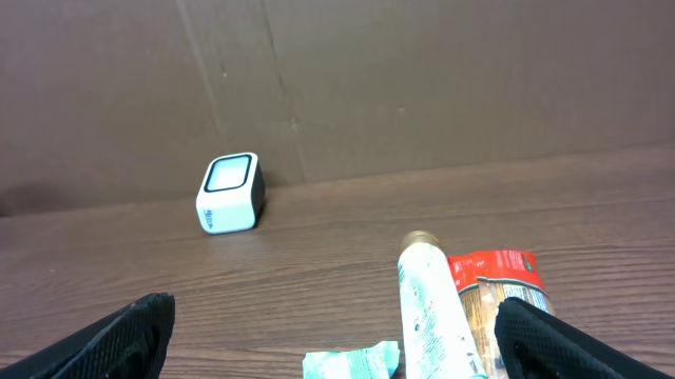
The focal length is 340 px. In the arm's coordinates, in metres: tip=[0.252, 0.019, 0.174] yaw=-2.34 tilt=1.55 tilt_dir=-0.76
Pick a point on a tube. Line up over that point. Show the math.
Tube: pixel (432, 305)
Going straight down, the gripper lands: below the image
Gap right in the image: about 0.054 m
Gap up in the image: about 0.133 m
Image right, in the arm's axes = (cos(yaw), sin(yaw)) = (cos(-2.34), sin(-2.34)) = (-0.696, -0.718)
Image up, in the arm's axes = (-sin(yaw), cos(yaw)) = (0.718, -0.696)
Move = gap right * image right + gap up * image up = 0.054 * (-0.696, -0.718) + 0.133 * (0.718, -0.696) = (0.058, -0.131) m
Goal = tip + move = (0.252, 0.019) + (0.058, -0.131) = (0.310, -0.112) m
Distance to move = sqrt(0.058^2 + (-0.131)^2) = 0.143 m
Lined up already (within 0.02 m)? 0.143 >= 0.02, so no
